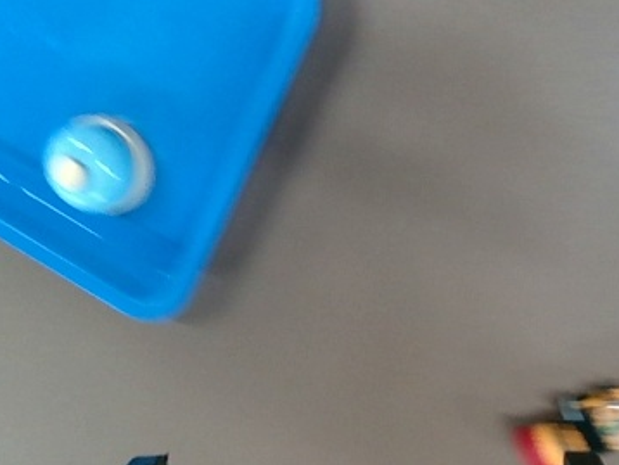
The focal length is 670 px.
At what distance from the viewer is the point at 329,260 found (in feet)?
1.467

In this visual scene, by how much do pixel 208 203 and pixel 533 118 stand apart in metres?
0.206

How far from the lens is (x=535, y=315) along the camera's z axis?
409mm

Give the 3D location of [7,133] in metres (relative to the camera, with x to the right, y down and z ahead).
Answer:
(-0.210, -0.070, 0.505)

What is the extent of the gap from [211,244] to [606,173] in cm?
24.8

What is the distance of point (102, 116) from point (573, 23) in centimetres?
30.5

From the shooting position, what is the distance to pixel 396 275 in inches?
17.08

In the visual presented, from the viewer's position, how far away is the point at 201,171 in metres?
0.460

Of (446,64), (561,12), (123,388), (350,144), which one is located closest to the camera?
(561,12)

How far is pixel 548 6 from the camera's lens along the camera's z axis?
1.193 feet

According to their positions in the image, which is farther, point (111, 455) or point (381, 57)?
point (111, 455)

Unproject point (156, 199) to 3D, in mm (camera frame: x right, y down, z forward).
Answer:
(-102, -23, 477)

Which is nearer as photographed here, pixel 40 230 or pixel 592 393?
pixel 592 393

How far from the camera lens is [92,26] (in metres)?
0.461

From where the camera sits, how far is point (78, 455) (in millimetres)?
560

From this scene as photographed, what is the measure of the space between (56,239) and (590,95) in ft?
1.203

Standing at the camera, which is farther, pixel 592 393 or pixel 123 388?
pixel 123 388

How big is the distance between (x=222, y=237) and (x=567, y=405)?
0.829 ft

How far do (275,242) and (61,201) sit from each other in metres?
0.160

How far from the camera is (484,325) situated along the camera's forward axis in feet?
1.384

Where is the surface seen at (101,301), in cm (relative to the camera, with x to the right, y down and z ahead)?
(-15.0, 5.0, 51.6)

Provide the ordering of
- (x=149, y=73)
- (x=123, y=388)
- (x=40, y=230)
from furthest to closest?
(x=123, y=388) > (x=40, y=230) > (x=149, y=73)

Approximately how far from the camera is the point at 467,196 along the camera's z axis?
0.406m
